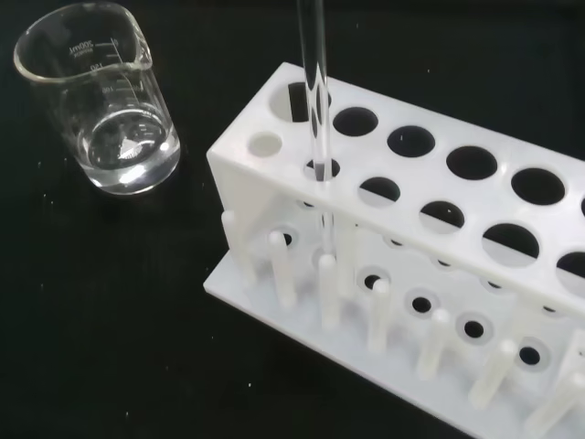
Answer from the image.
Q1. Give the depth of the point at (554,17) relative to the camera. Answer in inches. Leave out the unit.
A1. 16.8

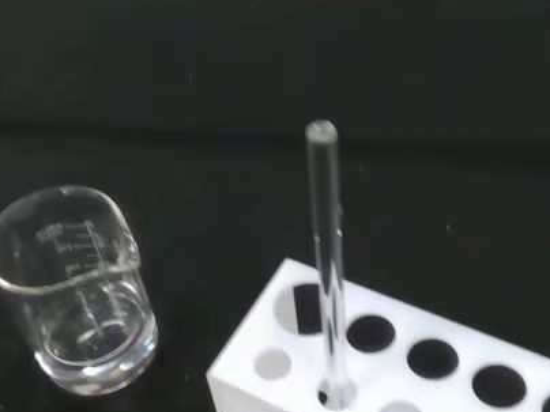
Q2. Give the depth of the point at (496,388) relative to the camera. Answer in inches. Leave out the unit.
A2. 13.5

